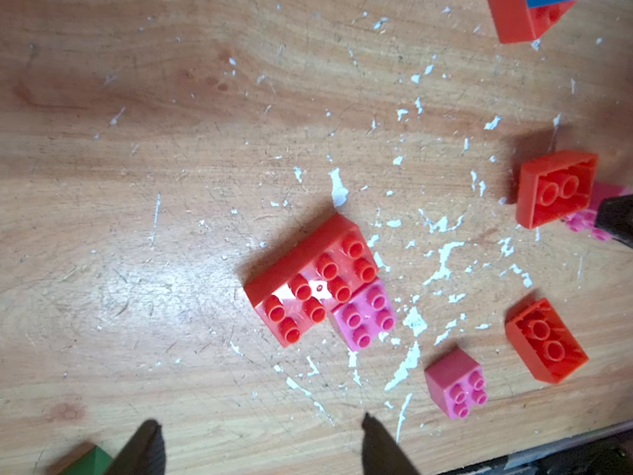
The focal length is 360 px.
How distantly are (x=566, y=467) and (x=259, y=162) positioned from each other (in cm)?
44.8

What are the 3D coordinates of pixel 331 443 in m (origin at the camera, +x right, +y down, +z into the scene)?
(0.008, 0.134, 0.256)

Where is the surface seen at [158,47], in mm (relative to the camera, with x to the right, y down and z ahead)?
(-62, -70, 132)

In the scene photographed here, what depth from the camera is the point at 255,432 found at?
222 mm

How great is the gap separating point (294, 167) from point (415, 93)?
7.3 cm

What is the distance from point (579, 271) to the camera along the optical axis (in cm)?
31.4

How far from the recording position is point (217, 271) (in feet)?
0.57

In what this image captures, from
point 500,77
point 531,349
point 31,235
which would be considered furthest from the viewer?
point 531,349

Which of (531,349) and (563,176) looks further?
(531,349)

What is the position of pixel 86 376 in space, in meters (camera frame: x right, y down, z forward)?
(-0.113, 0.064, 0.160)

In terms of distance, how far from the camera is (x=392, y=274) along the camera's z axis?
8.99 inches

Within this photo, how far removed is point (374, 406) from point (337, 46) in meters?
0.22

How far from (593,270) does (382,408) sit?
7.80 inches

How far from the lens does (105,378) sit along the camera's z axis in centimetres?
16.5

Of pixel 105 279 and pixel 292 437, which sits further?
pixel 292 437

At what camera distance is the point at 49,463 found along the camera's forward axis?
165 mm

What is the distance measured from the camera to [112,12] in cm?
12.1

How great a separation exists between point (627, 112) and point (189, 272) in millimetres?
298

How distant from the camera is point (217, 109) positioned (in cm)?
15.0

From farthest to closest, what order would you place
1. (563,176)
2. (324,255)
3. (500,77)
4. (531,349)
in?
(531,349)
(563,176)
(500,77)
(324,255)

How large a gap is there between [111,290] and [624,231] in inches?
11.10

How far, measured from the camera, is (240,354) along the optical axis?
0.647 ft

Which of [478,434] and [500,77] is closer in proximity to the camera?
[500,77]
